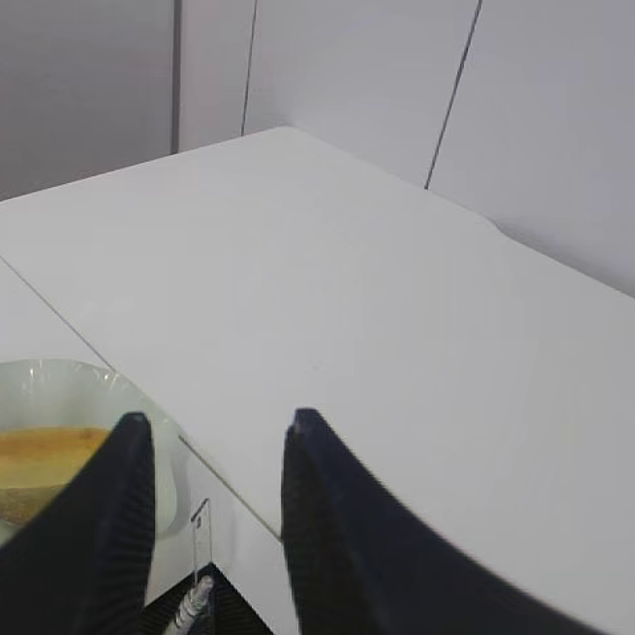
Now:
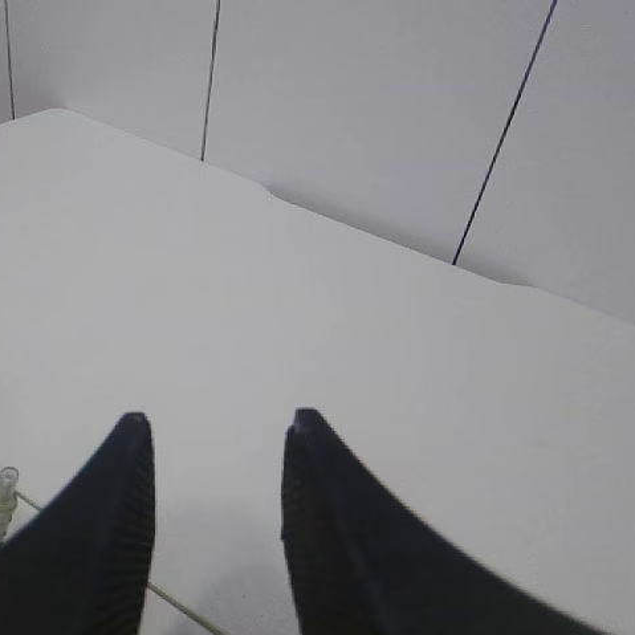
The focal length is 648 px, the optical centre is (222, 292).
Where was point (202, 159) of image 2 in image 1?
[426, 188]
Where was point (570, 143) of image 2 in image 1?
out of view
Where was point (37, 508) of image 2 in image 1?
[250, 510]
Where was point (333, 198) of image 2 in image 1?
[570, 243]
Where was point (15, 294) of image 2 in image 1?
[238, 303]
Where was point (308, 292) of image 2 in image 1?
[534, 342]
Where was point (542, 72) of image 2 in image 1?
out of view
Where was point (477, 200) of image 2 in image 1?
out of view
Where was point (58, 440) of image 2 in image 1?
[272, 450]
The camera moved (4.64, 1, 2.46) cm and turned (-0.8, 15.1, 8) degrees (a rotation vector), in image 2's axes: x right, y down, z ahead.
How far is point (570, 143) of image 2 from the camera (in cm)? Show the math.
Same point in image 1: out of view, so can't triangulate
Depth by eye ~ 72.8 cm
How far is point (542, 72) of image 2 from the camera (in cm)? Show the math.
Same point in image 1: out of view, so can't triangulate
Depth by eye ~ 70.9 cm
